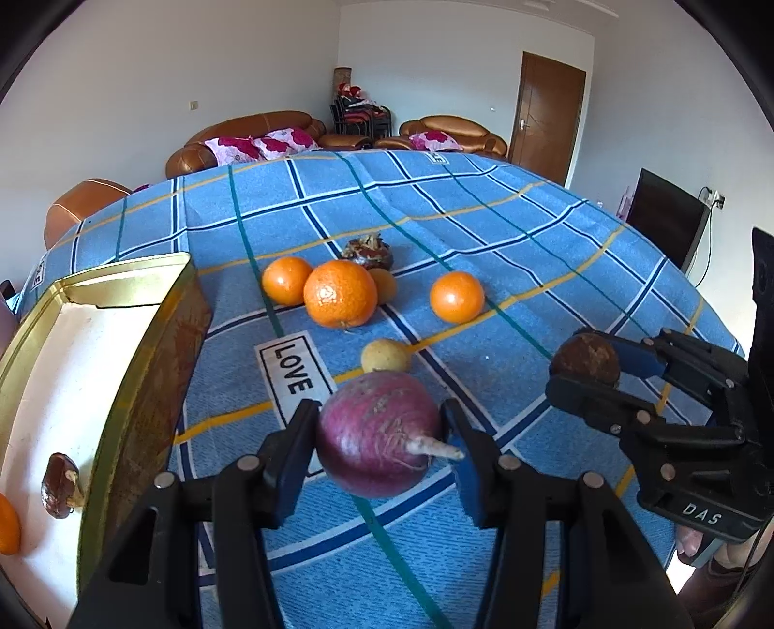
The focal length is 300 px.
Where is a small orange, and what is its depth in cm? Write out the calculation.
Position in the image: (339, 291)
Edge pixels: (304, 294), (377, 294)
Size in pixels = 377 - 304 = 73 px
Real size ≈ 4.5 cm
Depth = focal length · real size / size in pixels = 300 · 4.5 / 73 = 18.5 cm
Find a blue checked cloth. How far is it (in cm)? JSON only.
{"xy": [560, 265], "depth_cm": 28.5}
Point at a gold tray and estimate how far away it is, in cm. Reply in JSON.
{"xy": [138, 433], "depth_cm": 9.7}
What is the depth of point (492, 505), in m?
0.064
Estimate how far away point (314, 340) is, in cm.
18.8
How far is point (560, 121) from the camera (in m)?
2.644
